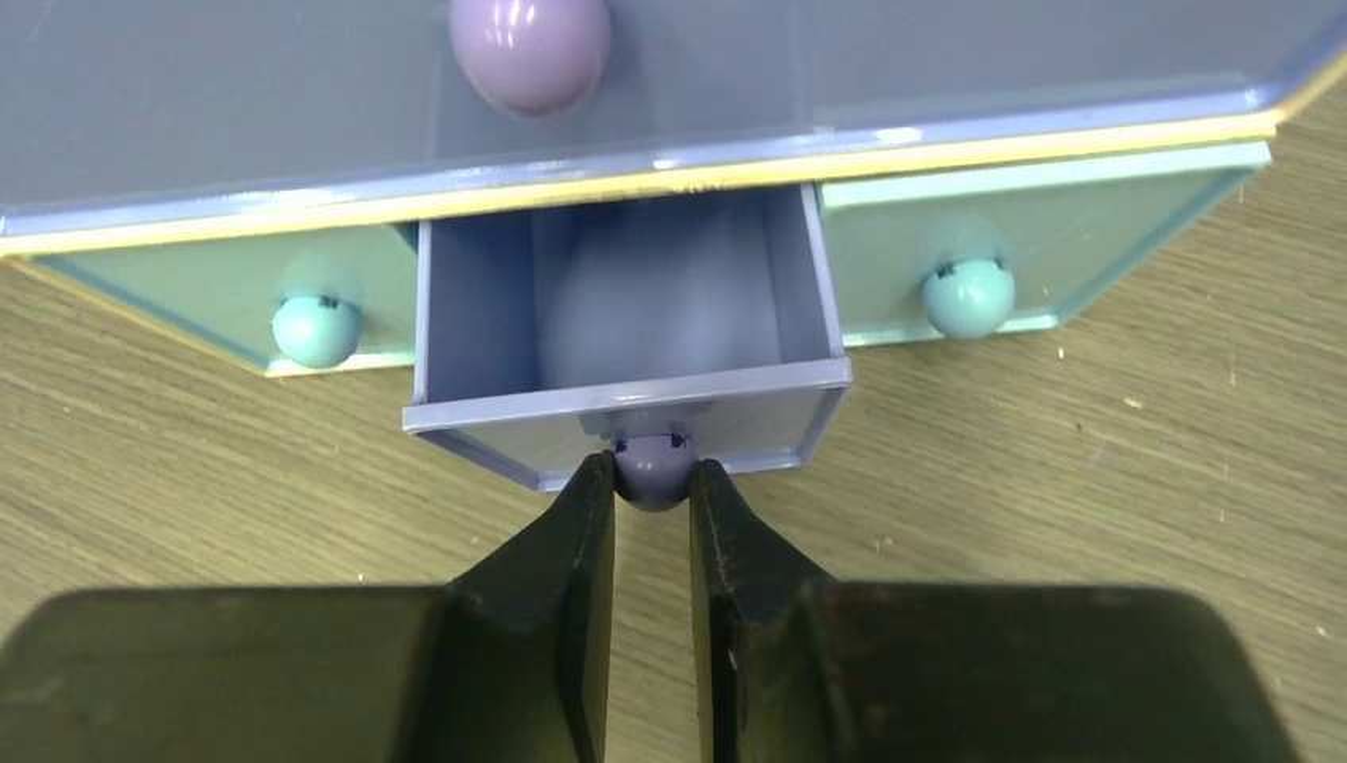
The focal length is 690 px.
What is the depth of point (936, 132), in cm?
10.9
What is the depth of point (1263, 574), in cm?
16.5
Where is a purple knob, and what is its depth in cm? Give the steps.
Position in the image: (531, 43)
Edges: (456, 58), (607, 58)
Span in pixels = 607 - 456 = 151 px
True span: about 1.7 cm
Depth = focal length * true span / span in pixels = 690 * 1.7 / 151 = 7.8 cm
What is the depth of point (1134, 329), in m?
0.184
